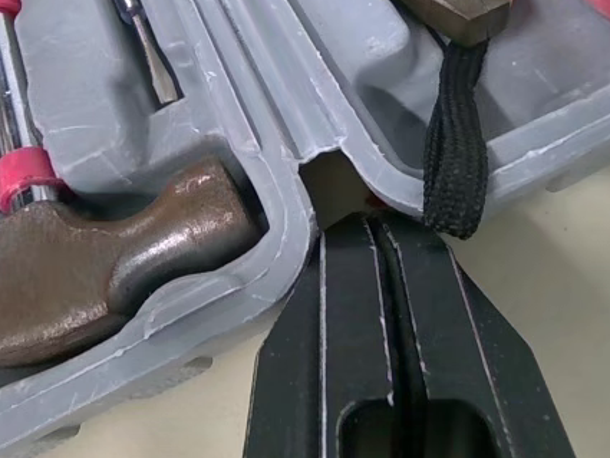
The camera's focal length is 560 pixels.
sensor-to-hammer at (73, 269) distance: 9.5 centimetres
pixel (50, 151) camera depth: 10.6 centimetres
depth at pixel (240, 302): 8.4 centimetres
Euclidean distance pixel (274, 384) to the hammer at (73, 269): 4.9 centimetres
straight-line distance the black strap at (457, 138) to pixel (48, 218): 7.1 centimetres
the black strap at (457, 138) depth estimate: 8.5 centimetres
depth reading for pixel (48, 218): 9.9 centimetres
